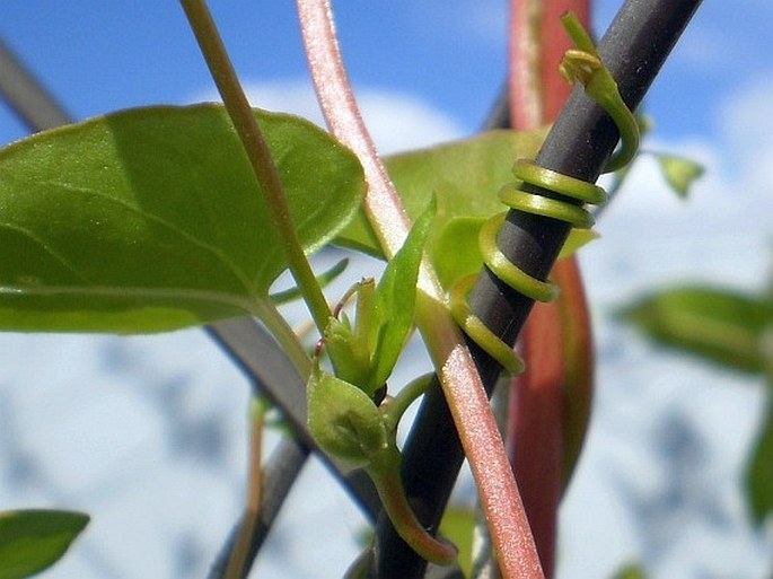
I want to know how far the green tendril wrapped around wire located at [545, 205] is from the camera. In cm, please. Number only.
9.5
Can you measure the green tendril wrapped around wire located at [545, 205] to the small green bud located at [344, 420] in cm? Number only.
1.7
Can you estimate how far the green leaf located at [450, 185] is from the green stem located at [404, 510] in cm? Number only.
3.3
